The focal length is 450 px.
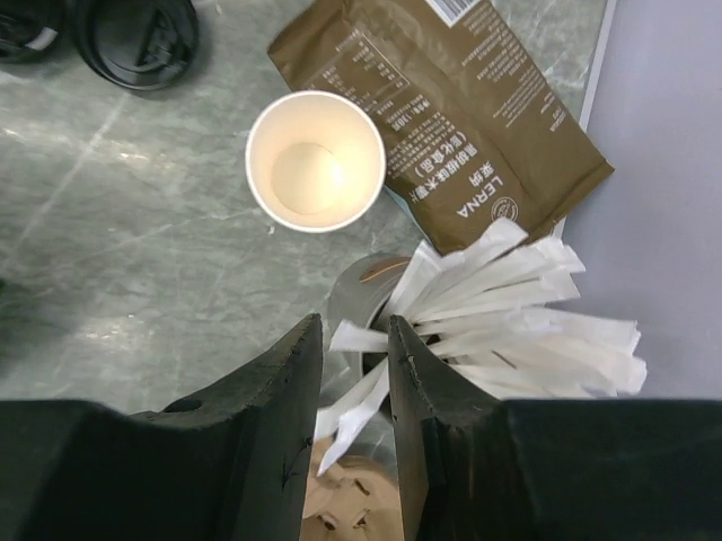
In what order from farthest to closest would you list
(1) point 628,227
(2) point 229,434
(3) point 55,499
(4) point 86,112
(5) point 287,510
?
(1) point 628,227 → (4) point 86,112 → (5) point 287,510 → (2) point 229,434 → (3) point 55,499

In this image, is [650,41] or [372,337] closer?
[372,337]

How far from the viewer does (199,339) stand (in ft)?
1.258

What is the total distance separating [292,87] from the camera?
351 millimetres

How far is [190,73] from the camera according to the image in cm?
36.1

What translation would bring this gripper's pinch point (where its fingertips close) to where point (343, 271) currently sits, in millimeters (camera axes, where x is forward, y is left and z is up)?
(252, 18, 16)

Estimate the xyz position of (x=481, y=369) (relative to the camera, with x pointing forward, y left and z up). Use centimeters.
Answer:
(22.9, -5.8, -5.2)

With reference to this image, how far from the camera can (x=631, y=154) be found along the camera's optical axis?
414mm

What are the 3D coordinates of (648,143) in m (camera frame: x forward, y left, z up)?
(0.397, -0.252, 0.113)

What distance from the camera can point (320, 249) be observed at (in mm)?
396

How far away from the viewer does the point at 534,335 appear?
0.198m

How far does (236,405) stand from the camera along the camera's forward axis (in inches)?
2.92

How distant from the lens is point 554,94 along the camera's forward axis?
40.6cm

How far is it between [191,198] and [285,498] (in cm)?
33.1

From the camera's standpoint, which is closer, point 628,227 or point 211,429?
point 211,429

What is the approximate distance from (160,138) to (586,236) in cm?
41.0

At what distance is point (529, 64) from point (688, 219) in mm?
184

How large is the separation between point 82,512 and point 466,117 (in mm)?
381

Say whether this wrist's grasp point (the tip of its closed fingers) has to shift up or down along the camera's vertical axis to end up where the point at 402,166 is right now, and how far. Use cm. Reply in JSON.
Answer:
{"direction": "up", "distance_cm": 10.3}

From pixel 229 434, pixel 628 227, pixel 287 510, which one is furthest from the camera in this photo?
pixel 628 227

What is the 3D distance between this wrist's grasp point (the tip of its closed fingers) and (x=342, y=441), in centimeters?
7.4

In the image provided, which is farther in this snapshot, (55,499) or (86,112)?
(86,112)

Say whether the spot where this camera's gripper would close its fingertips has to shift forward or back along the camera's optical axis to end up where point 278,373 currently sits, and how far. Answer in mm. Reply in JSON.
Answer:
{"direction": "back", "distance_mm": 58}

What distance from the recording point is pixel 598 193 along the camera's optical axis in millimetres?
444

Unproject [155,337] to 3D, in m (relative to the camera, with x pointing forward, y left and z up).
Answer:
(0.376, 0.183, -0.059)

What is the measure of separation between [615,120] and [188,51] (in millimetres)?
403

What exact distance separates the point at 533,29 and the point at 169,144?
34.5 cm
